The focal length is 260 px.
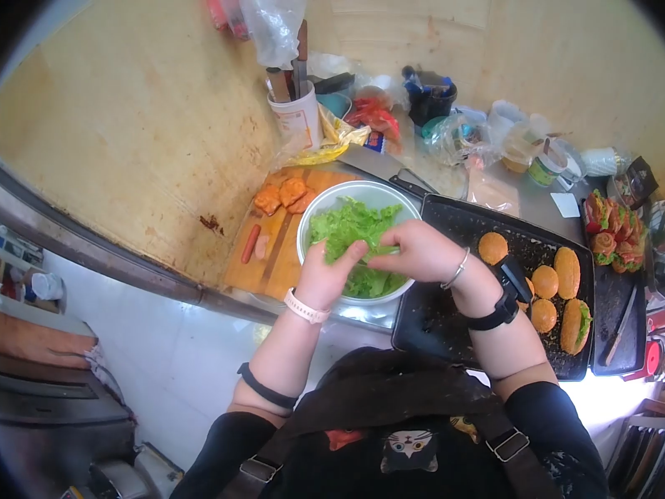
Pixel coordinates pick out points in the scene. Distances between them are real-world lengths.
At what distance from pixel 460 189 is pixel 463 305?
45.1cm

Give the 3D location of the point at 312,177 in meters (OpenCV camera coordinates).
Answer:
(-0.056, -0.200, 0.694)

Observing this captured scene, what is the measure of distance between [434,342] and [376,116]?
613mm

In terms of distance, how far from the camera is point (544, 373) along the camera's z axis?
207mm

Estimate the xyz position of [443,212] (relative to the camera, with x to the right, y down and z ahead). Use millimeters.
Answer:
(280, -97, 602)

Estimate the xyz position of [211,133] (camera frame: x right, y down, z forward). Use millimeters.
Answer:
(-260, -251, 466)

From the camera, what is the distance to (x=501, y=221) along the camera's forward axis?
0.587 metres

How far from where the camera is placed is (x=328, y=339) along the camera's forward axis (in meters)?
1.263

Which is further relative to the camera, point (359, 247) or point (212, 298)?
point (212, 298)

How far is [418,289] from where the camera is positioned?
55.7cm

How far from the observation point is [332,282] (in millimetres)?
318

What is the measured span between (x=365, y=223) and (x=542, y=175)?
61.4 centimetres

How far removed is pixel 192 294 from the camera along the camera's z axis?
0.521 meters

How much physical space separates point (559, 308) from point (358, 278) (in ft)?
1.875

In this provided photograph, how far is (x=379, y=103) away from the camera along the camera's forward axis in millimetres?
692

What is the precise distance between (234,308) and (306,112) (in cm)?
59.3

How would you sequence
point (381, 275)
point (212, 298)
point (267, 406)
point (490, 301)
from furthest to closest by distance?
point (212, 298), point (381, 275), point (267, 406), point (490, 301)

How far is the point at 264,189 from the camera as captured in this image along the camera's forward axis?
2.284 feet

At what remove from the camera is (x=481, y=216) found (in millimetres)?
595

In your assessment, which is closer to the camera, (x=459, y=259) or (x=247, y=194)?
(x=459, y=259)

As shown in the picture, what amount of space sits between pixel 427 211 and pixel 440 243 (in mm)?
355

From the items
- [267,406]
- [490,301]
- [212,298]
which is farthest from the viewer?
[212,298]

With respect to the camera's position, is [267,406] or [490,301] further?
[267,406]
